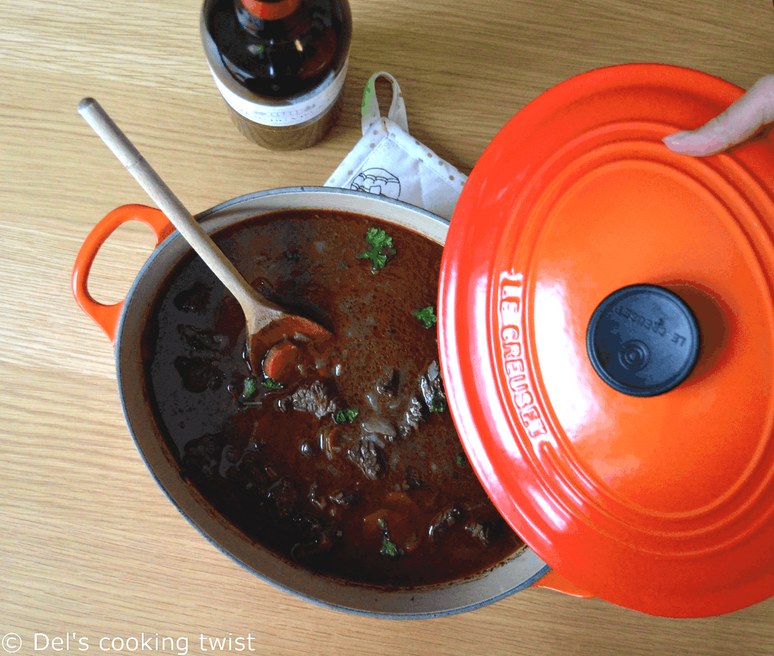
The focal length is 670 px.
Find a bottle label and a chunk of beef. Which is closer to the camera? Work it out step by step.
Bottle label: at (287, 109), depth ~ 35.7 cm
Chunk of beef: at (315, 399), depth ~ 42.0 cm
Depths: 35.7 < 42.0
Closer: bottle label
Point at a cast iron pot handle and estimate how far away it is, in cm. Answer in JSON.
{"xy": [92, 249], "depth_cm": 38.4}
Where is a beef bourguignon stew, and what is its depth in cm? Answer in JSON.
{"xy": [329, 406], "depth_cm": 41.9}
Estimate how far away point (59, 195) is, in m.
0.44
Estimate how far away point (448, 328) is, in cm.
34.2
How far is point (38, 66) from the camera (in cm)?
43.7
